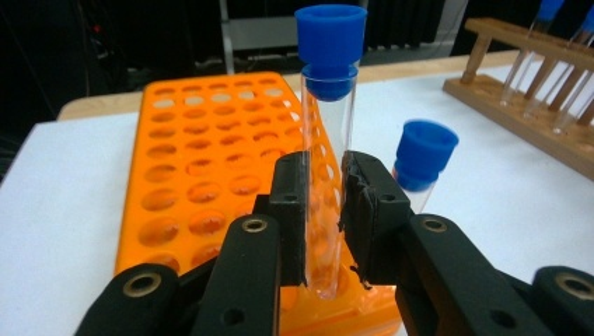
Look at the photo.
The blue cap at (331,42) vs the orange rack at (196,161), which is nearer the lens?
the blue cap

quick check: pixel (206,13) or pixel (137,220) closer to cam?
pixel (137,220)

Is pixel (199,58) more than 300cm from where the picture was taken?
nope

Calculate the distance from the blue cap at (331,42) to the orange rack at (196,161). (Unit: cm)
about 14.9cm

